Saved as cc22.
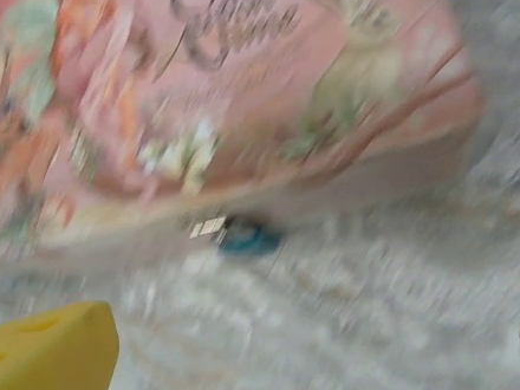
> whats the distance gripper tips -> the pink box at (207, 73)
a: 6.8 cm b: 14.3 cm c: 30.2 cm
b
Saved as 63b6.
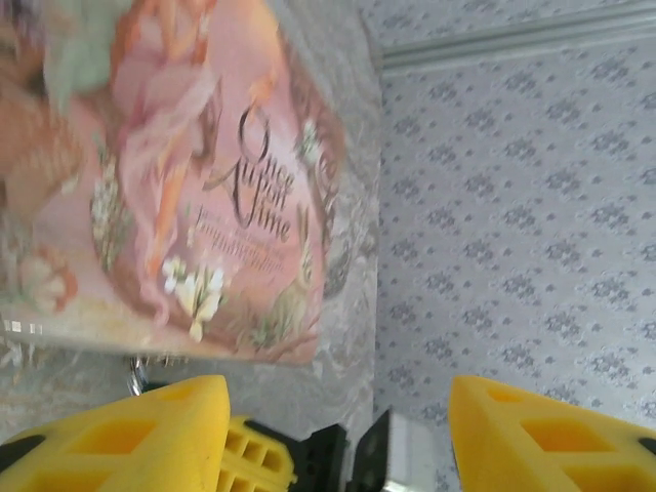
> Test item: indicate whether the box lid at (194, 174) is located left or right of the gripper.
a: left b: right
a
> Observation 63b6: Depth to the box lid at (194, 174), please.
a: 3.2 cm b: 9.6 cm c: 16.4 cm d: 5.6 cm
c
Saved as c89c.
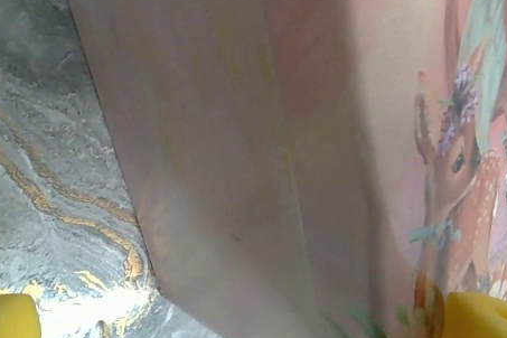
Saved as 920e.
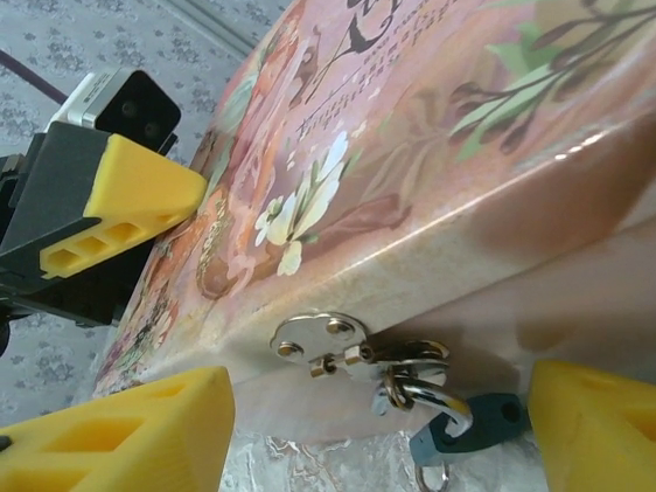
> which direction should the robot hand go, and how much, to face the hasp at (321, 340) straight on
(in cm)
left by 1.1 cm / up by 1.5 cm
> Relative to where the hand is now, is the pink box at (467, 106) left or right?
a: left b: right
b
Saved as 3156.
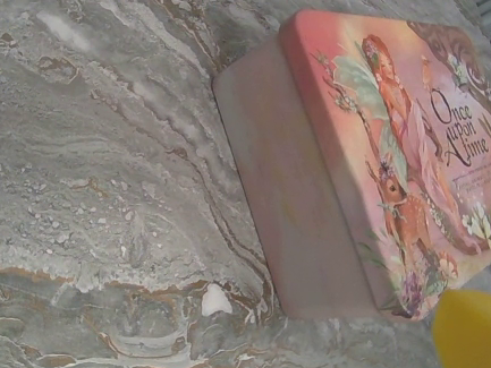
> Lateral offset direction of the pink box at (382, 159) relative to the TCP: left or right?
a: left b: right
b
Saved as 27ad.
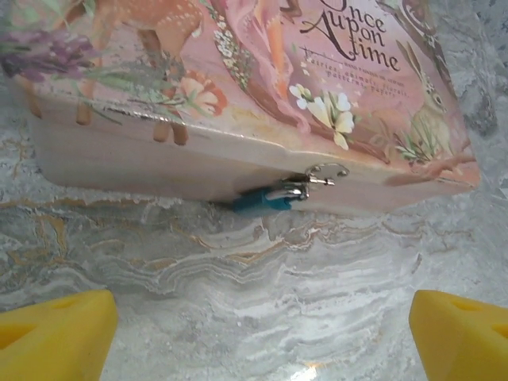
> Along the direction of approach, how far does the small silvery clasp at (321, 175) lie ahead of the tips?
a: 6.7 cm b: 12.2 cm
a
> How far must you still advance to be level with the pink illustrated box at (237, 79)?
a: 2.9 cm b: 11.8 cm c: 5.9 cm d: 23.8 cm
c
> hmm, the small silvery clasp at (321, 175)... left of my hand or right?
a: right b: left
a
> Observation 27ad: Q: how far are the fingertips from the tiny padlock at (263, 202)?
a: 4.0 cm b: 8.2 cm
b
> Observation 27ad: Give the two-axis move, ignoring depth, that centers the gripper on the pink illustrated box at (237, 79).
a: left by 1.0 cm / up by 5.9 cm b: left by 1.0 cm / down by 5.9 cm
a
